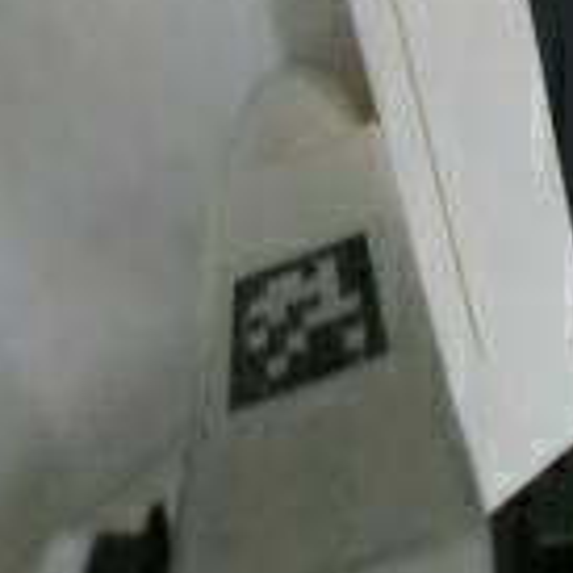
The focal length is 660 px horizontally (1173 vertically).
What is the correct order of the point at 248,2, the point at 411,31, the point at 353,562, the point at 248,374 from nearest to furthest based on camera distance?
the point at 353,562 → the point at 248,374 → the point at 411,31 → the point at 248,2

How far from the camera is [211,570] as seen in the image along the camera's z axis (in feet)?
0.21

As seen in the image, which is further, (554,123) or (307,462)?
(554,123)

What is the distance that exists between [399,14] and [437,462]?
6.4 centimetres

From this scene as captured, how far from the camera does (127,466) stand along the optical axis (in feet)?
0.54

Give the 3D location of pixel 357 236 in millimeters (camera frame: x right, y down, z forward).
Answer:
(11, -4, 98)

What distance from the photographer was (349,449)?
0.07m

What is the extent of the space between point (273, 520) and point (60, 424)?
11.0 centimetres

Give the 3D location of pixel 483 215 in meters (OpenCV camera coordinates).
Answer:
(0.038, -0.008, 0.125)

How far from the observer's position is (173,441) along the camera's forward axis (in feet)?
0.54

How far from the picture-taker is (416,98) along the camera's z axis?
0.392ft

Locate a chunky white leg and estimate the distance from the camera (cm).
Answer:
(311, 315), 8.8 cm

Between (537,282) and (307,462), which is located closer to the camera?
(307,462)

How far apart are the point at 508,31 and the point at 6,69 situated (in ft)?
0.33

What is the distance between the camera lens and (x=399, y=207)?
0.10 m

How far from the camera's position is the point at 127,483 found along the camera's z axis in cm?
16.6

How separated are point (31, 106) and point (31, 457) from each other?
0.05m

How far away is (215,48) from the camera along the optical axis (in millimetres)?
140
